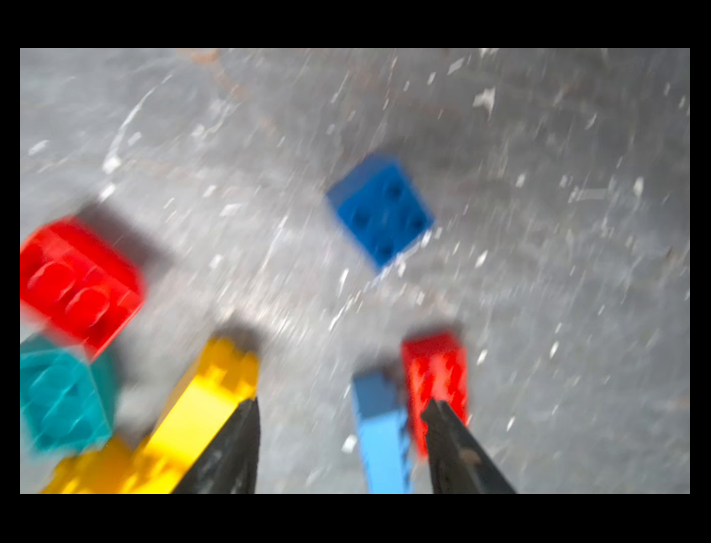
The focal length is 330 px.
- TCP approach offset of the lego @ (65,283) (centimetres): 5.1
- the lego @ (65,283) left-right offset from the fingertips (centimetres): 11.9 to the left
